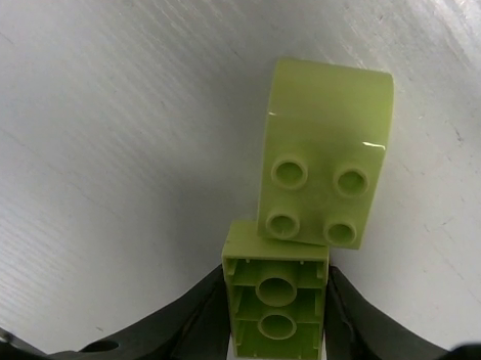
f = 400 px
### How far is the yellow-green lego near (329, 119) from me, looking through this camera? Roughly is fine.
10 cm

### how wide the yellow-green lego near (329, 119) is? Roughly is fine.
3 cm

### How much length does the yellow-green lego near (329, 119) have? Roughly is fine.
5 cm

